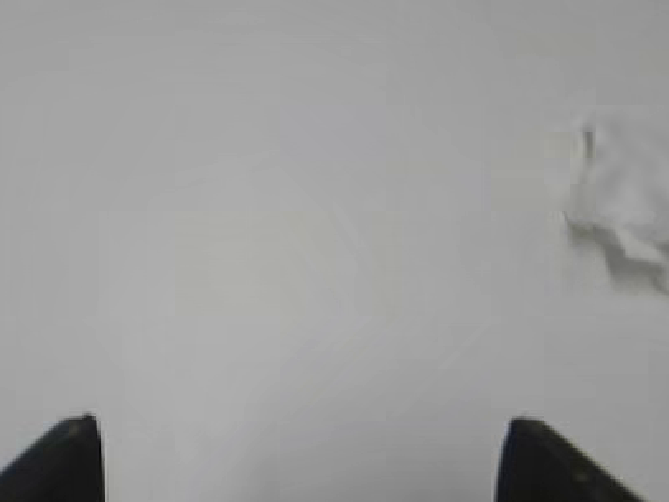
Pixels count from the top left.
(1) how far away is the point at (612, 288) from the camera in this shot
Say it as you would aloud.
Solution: thirty-one centimetres
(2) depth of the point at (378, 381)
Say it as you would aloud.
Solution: thirty centimetres
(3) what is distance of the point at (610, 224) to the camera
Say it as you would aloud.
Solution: thirty-one centimetres
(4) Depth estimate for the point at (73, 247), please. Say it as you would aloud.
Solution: thirty-one centimetres
